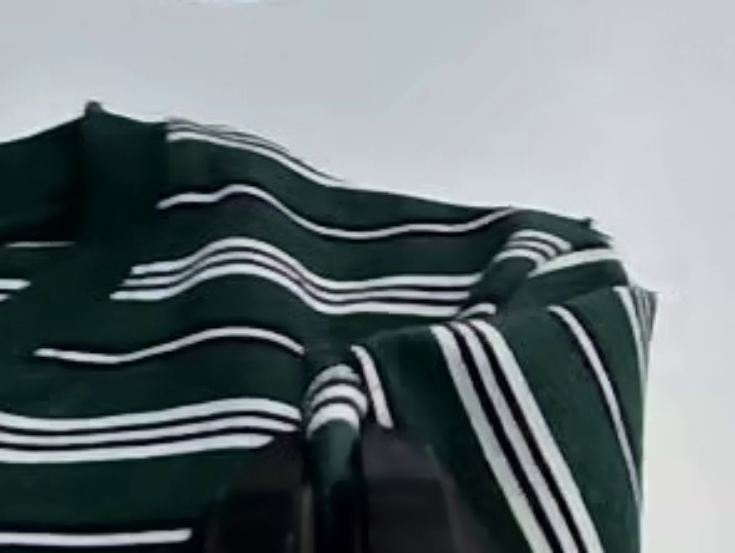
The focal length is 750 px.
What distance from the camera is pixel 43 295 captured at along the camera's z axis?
18.5cm

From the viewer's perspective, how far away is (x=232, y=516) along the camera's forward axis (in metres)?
0.07

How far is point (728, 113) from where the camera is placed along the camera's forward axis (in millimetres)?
260

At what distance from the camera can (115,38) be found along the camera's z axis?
0.933 ft

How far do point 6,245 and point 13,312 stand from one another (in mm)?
24

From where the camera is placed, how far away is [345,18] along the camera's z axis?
0.978 feet

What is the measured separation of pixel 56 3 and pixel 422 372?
25.4 centimetres

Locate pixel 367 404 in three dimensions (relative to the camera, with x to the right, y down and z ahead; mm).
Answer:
(0, 19, 110)

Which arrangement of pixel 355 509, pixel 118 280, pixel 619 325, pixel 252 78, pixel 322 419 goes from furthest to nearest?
1. pixel 252 78
2. pixel 118 280
3. pixel 619 325
4. pixel 322 419
5. pixel 355 509

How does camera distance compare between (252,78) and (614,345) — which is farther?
(252,78)

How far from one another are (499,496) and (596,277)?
7.8 cm

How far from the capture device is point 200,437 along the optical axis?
145mm

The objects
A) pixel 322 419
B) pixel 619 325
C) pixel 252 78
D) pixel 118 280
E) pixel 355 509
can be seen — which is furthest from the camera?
pixel 252 78

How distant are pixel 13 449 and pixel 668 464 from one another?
0.444 feet

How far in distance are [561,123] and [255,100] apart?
0.327 ft

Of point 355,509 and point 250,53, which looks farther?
point 250,53

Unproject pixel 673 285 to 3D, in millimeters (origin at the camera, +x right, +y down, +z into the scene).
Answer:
(80, 3, 200)

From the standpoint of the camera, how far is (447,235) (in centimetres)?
19.8

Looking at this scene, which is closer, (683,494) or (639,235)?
(683,494)

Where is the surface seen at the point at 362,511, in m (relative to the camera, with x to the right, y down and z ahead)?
(0.000, 0.023, 0.073)

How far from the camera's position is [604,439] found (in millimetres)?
120

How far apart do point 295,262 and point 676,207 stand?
11.3cm

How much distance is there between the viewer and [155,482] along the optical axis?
5.41 inches
